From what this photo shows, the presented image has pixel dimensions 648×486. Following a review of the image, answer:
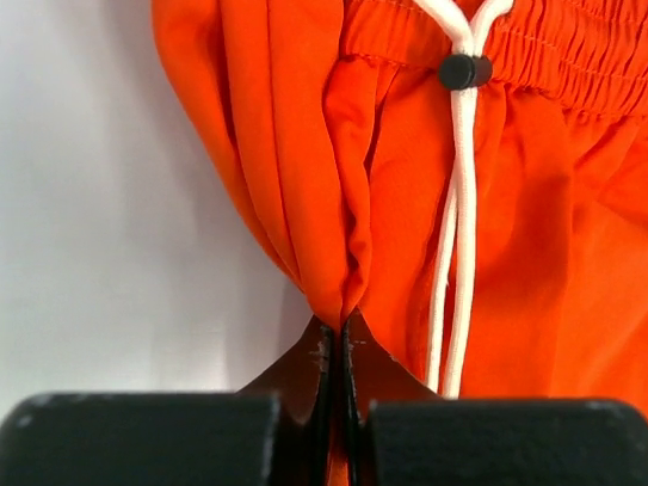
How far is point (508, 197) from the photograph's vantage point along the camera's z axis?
17.1cm

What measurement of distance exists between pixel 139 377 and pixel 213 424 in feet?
0.424

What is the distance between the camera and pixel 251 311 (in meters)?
0.156

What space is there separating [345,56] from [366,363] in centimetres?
9.8

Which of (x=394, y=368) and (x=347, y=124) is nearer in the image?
(x=394, y=368)

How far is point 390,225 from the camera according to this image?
0.489 ft

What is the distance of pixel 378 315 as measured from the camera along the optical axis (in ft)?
0.495

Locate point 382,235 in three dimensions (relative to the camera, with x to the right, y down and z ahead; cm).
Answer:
(1.9, -0.2, 14.8)

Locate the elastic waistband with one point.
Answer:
[578,41]

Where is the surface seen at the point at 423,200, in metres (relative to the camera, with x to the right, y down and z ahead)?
(0.033, -0.014, 0.152)

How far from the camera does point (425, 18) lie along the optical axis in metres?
0.147

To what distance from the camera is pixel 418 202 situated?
0.152 m

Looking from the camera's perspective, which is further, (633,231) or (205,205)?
(633,231)

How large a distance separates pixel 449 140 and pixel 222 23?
0.080 metres

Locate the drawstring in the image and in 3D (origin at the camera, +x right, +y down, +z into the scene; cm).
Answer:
(463, 245), at (4.7, 0.1, 15.3)

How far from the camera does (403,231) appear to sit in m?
0.150

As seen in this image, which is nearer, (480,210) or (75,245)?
(75,245)

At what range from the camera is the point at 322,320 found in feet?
0.400

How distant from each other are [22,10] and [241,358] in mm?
117
